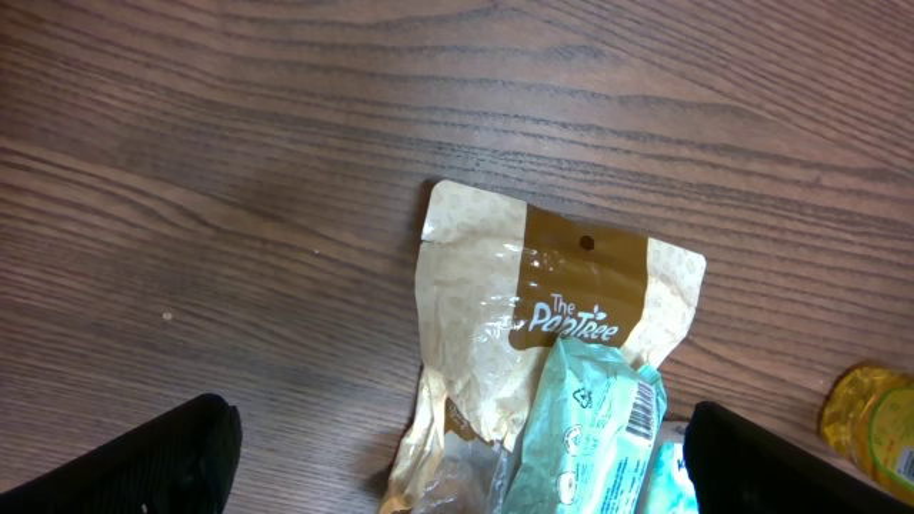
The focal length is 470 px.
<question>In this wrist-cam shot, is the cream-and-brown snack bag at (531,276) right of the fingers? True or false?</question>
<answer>true</answer>
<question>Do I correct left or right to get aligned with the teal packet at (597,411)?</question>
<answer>right</answer>
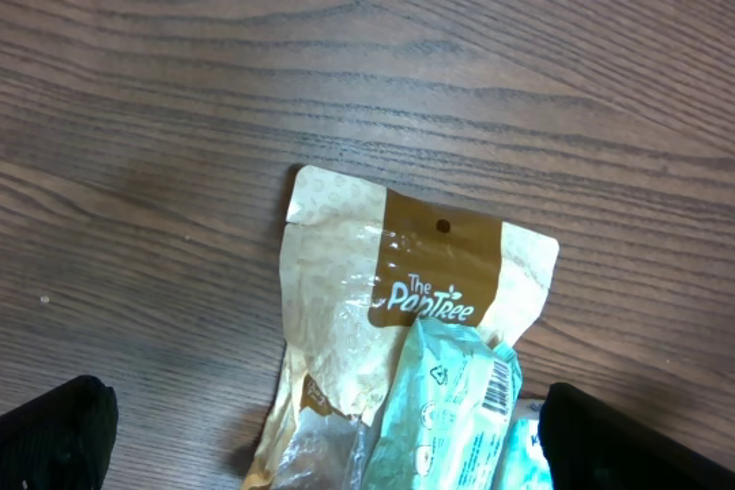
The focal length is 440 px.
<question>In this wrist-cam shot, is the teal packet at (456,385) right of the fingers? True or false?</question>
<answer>true</answer>
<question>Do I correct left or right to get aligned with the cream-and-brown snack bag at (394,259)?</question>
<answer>right</answer>
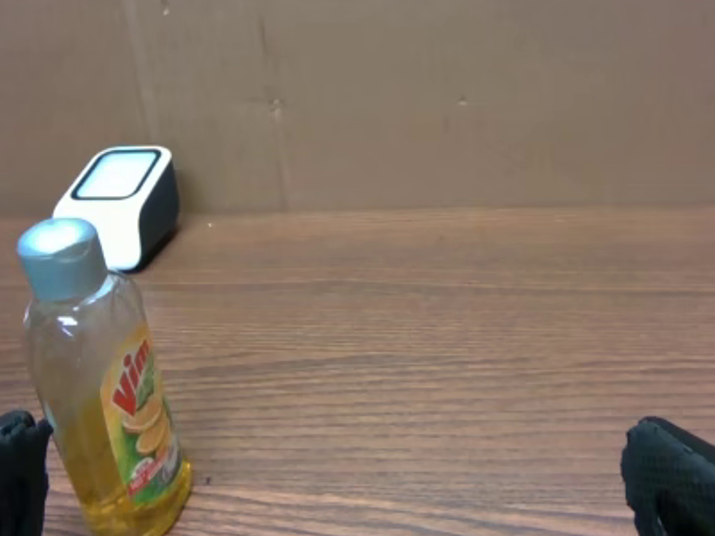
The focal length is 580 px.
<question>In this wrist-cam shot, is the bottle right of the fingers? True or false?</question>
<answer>false</answer>
